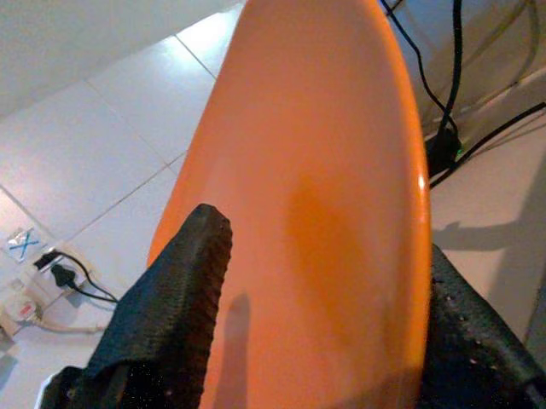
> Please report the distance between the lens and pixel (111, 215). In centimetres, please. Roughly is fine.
74 cm
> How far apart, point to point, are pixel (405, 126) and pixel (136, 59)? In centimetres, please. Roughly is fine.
99 cm
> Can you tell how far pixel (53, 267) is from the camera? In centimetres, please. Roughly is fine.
64 cm
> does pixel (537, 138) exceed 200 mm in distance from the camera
Yes
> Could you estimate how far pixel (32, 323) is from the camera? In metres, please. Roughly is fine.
0.61 m
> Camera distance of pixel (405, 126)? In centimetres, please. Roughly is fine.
6 cm
